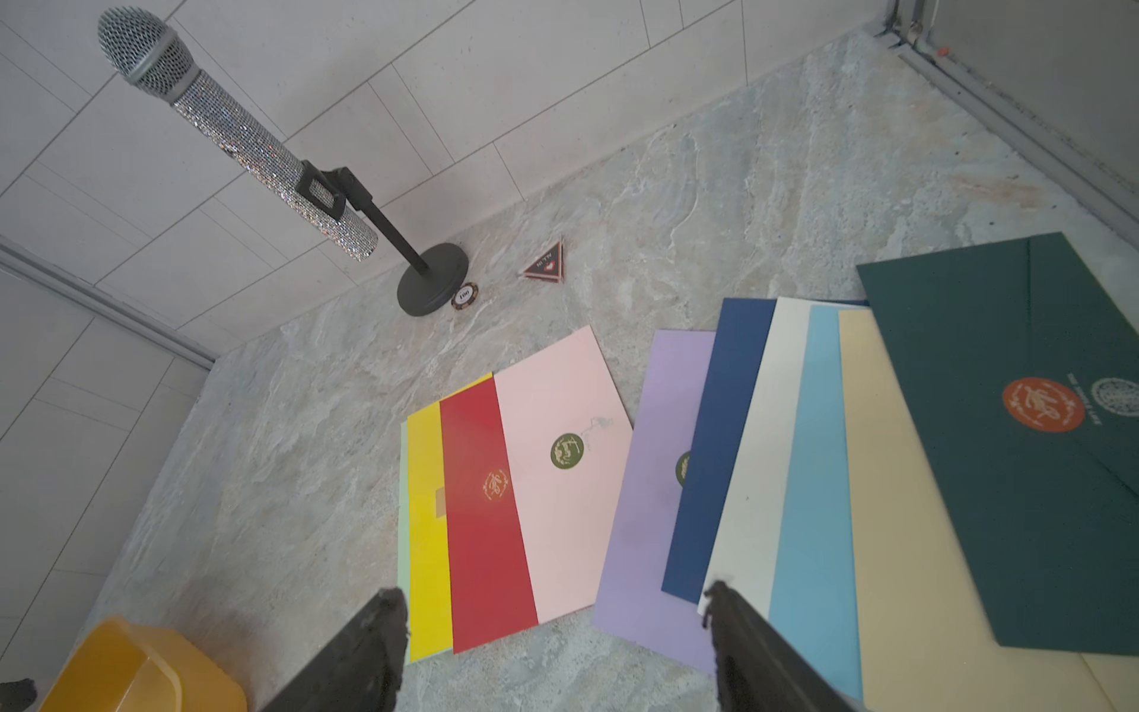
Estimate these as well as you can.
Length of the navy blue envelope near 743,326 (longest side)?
Roughly 0.218 m.

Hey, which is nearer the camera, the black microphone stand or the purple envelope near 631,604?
The purple envelope.

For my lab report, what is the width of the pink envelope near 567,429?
Roughly 0.098 m.

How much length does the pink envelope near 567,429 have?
Roughly 0.208 m.

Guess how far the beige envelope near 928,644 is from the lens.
Roughly 0.196 m.

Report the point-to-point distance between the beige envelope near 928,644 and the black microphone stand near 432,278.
Roughly 0.540 m.

